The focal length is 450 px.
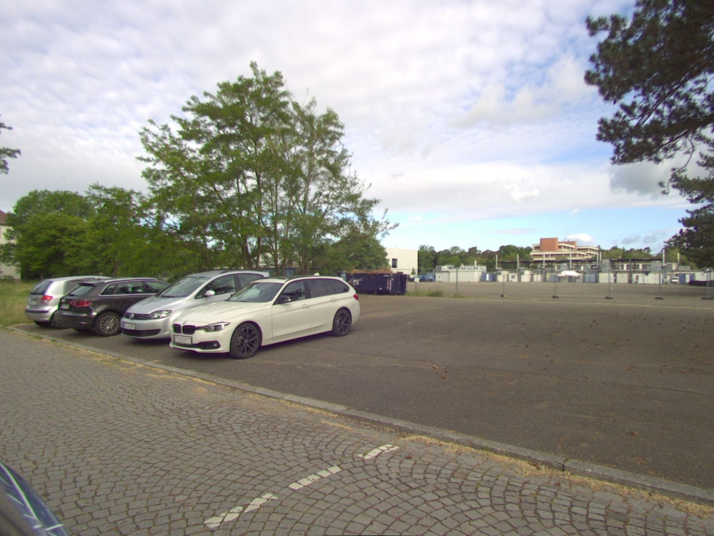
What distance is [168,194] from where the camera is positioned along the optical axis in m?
18.2

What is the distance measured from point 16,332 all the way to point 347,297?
10150mm

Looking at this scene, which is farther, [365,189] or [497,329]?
[365,189]

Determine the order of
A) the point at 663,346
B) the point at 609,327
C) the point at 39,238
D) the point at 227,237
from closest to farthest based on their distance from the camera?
the point at 663,346
the point at 609,327
the point at 227,237
the point at 39,238

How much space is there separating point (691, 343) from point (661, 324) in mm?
2857

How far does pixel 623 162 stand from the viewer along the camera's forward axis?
28.0ft

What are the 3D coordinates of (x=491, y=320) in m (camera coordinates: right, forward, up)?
(3.92, 12.84, -1.48)

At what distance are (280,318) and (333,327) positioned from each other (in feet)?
5.47

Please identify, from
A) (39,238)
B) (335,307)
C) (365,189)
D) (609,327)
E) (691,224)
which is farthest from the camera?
(39,238)

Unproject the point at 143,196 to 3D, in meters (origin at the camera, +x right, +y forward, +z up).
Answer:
(-9.38, 19.91, 3.07)

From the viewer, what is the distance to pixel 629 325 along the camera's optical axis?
11.1 m

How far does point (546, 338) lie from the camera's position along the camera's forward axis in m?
9.46

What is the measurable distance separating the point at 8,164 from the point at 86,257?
1471 centimetres

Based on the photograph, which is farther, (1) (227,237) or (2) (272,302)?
(1) (227,237)

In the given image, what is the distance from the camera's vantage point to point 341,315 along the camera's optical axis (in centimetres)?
1053

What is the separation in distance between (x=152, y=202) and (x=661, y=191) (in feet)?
58.8

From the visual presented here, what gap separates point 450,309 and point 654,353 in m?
8.83

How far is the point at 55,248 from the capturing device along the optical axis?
226 ft

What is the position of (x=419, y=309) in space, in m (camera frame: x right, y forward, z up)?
(2.38, 16.72, -1.51)

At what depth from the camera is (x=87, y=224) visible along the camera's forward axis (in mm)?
75128

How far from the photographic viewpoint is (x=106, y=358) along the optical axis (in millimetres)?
9057

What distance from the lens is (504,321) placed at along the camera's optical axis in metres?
12.4

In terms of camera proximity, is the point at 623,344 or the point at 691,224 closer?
the point at 623,344
